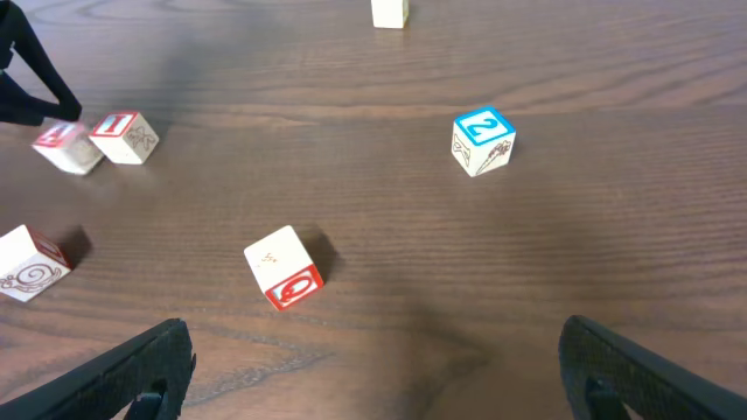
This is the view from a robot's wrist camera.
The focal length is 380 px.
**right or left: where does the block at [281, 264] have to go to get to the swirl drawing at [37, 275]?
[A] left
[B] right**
[A] left

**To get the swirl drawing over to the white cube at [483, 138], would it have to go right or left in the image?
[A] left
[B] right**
[B] right

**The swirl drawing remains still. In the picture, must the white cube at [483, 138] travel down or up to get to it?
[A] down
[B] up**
[A] down

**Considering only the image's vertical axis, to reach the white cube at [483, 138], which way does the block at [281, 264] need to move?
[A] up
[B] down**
[A] up

